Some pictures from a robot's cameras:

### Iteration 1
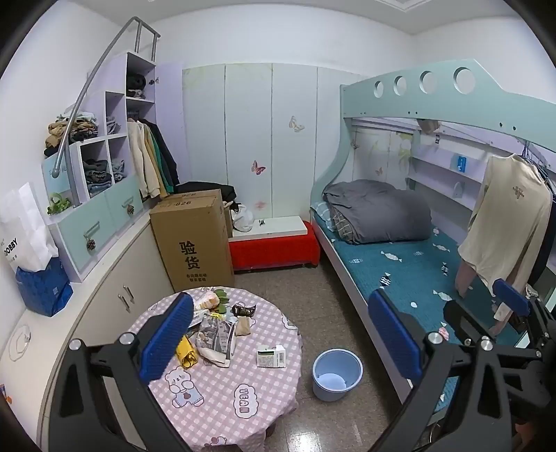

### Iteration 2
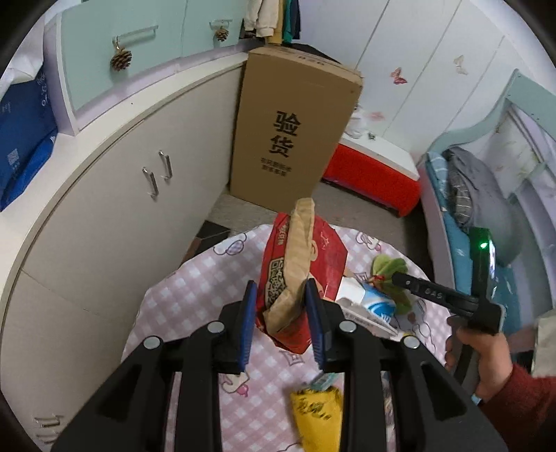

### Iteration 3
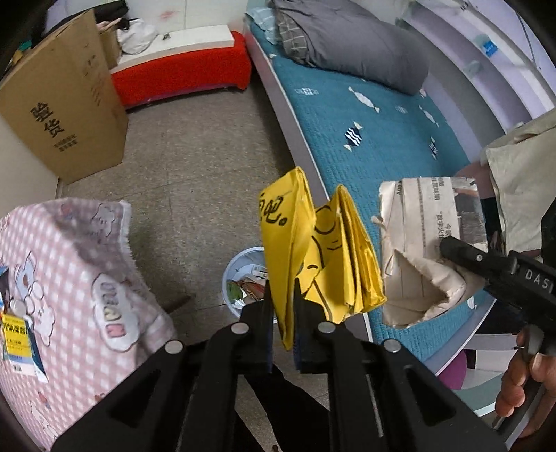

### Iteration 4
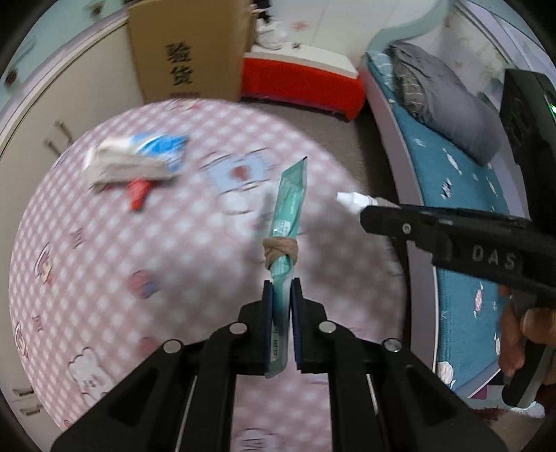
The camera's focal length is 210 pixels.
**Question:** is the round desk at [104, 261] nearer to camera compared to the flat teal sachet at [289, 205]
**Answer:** Nope

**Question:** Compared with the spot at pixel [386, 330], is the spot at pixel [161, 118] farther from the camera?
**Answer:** Yep

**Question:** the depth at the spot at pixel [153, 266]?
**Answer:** Roughly 0.17 meters

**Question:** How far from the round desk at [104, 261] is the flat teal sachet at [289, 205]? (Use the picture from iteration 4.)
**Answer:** Roughly 0.20 meters

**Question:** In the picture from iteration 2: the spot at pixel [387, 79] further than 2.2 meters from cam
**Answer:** Nope

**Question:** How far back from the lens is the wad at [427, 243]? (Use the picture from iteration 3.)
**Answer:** Roughly 0.15 meters

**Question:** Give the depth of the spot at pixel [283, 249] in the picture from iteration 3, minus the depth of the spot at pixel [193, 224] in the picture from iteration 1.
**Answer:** -1.13 meters

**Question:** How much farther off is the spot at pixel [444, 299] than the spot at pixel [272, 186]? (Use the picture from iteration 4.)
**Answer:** Roughly 0.31 meters

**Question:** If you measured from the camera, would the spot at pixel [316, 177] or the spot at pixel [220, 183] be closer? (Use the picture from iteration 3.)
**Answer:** The spot at pixel [316, 177]

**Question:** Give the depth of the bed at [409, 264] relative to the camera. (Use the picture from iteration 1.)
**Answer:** Roughly 1.27 meters

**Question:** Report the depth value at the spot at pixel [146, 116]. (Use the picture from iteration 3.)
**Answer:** Roughly 0.97 meters

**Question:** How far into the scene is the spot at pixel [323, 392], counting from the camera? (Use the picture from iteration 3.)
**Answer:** Roughly 0.83 meters

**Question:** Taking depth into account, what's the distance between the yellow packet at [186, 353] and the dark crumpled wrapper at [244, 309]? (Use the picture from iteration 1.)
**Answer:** Roughly 0.24 meters

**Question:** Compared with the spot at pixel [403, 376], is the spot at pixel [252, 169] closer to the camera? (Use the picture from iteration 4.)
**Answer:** Nope

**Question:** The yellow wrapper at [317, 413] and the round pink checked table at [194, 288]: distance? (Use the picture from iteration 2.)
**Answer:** Roughly 0.21 meters

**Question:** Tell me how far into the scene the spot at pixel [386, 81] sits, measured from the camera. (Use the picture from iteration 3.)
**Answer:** Roughly 0.81 meters

